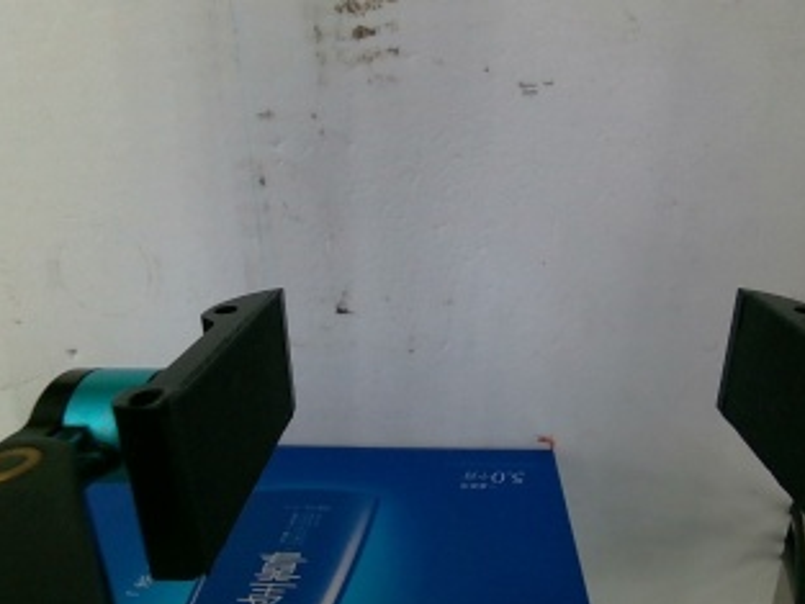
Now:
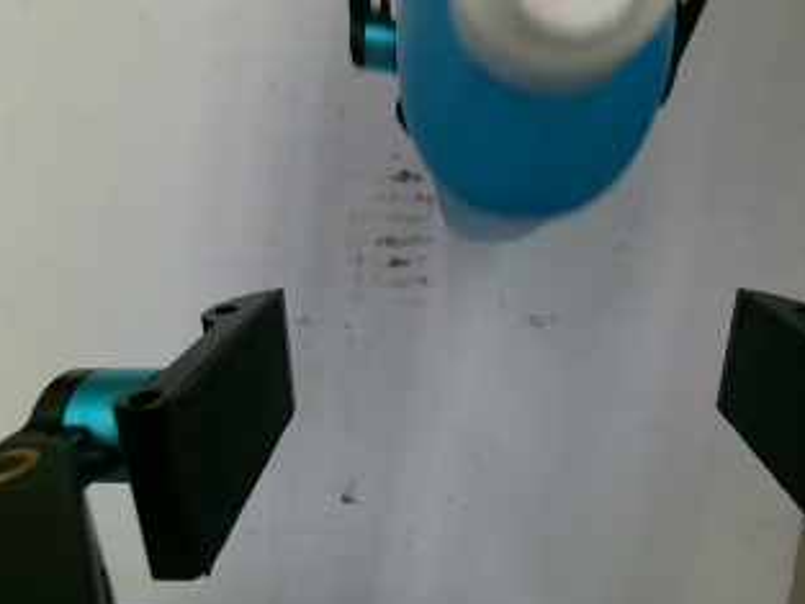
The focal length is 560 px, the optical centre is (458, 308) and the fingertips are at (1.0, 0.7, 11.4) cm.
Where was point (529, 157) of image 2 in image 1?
out of view
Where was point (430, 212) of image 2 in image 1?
out of view
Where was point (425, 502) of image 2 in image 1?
[425, 306]
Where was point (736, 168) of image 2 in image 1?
out of view
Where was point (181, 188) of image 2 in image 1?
out of view
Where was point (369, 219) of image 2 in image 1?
out of view
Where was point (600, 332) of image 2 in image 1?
[603, 95]
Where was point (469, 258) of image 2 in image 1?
[444, 19]
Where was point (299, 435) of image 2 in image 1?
[282, 245]
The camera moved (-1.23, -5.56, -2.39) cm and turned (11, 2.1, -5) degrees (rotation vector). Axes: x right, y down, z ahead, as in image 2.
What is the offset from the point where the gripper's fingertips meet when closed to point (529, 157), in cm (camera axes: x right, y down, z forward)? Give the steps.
Same point in image 1: out of view, so can't triangulate
Depth by eye ≈ 11.9 cm
Right of the camera = (x - centre x) × depth / focal length = (529 - 458) × 11.9 / 560 = 1.5 cm
Down from the camera = (y - centre y) × depth / focal length = (157 - 308) × 11.9 / 560 = -3.2 cm
Offset = (right, down, depth) - fingertips = (1.5, -3.2, 11.9) - (1.0, 0.7, 11.4) = (0.5, -3.9, 0.5) cm
Would closing now pinch that exact spot? no
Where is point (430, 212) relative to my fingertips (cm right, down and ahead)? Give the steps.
Same point in image 1: out of view, so can't triangulate
Depth by eye ≈ 29.8 cm
Right of the camera = (x - centre x) × depth / focal length = (430 - 458) × 29.8 / 560 = -1.5 cm
Down from the camera = (y - centre y) × depth / focal length = (212 - 308) × 29.8 / 560 = -5.1 cm
Offset = (right, down, depth) - fingertips = (-1.5, -5.1, 29.8) - (1.0, 0.7, 11.4) = (-2.5, -5.8, 18.4) cm
Would closing now pinch that exact spot? no
